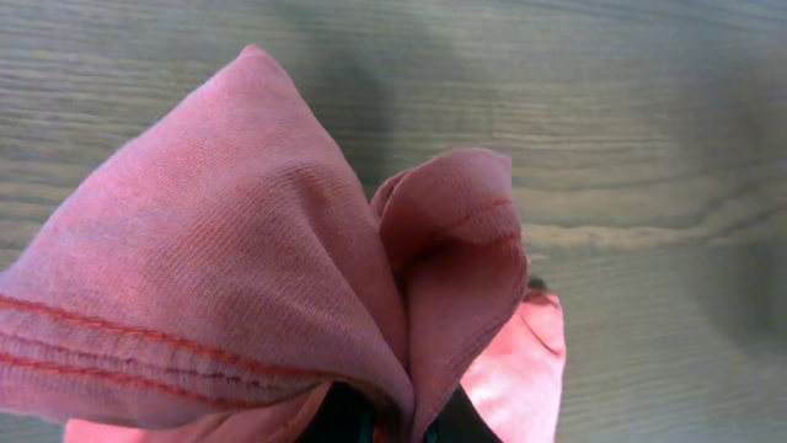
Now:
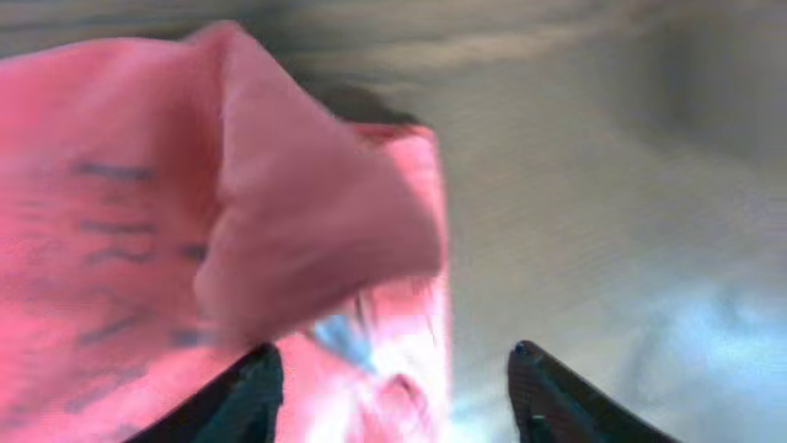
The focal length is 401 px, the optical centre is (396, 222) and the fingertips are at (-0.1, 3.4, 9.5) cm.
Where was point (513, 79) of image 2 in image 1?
[623, 266]
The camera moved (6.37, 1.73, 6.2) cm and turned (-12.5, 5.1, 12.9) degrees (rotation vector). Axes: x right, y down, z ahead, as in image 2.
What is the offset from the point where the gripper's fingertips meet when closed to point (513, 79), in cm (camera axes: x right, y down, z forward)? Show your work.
Same point in image 1: (623, 266)
Lens distortion: small
Without the rotation = (623, 266) rotated by (12.5, -5.1, -12.9) degrees = (575, 132)
Shift in x = 575 - 513 = 62 px
Pixels from centre = 575 - 396 = 179 px
Depth = (focal length * move right - pixels from centre * move ahead) / shift = (401 * 6.37 - 179 * 6.2) / 62 = (2554.37 - 1109.8) / 62 = 1444.57 / 62 = 23.3 cm
Right of the camera = (x - centre x) * depth / focal length = (513 - 396) * 23.3 / 401 = 6.8 cm
Down from the camera = (y - centre y) * depth / focal length = (79 - 222) * 23.3 / 401 = -8.3 cm
Offset = (right, down, depth) - fingertips = (6.8, -8.3, 23.3) - (-0.1, 3.4, 9.5) = (6.9, -11.7, 13.8) cm
Between the fingers? no
